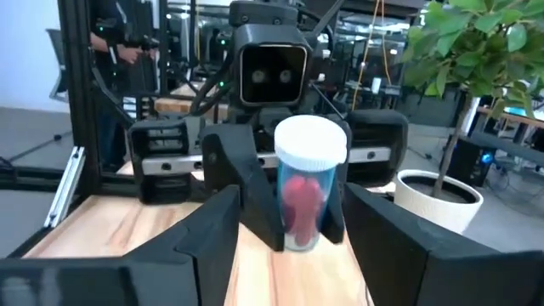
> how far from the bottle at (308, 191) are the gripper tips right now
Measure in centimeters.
0.6
